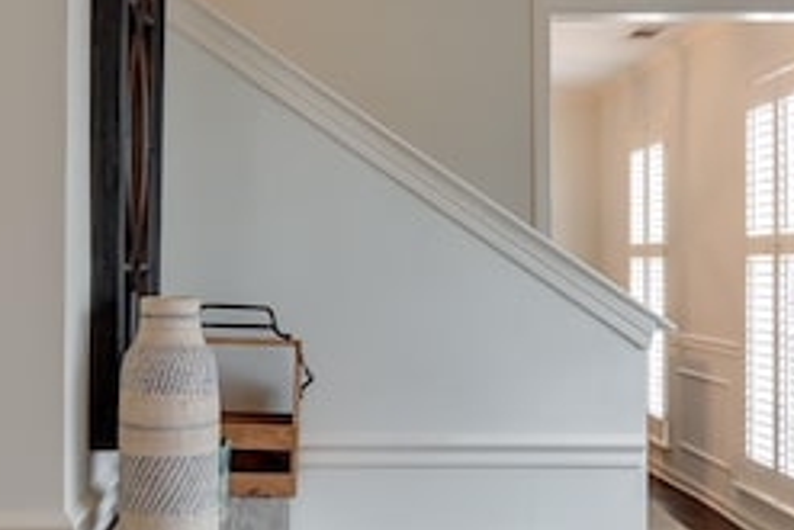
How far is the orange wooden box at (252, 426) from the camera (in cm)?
206.6
